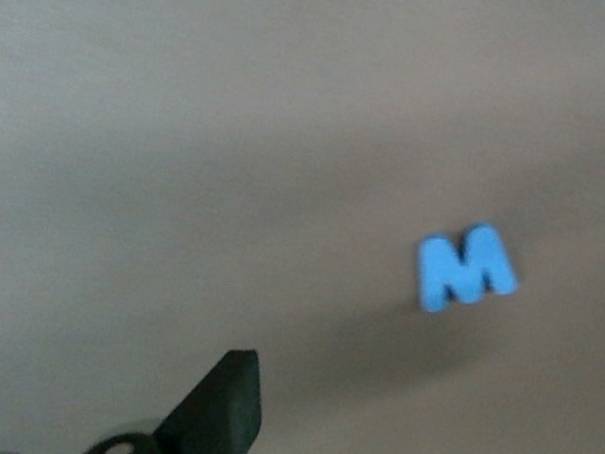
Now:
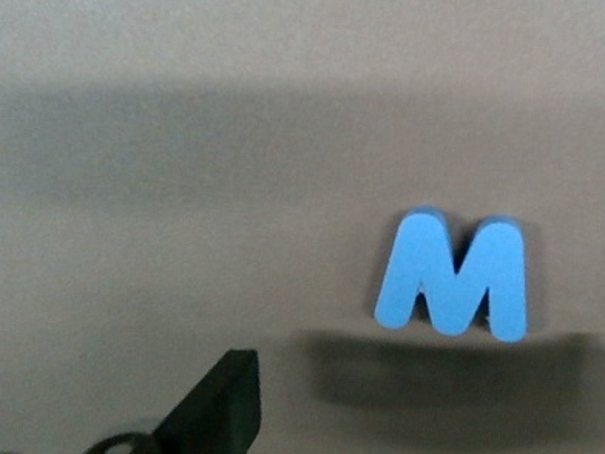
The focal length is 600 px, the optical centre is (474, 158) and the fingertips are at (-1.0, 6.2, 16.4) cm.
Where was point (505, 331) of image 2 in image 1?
[504, 289]
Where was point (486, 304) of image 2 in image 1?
[488, 277]
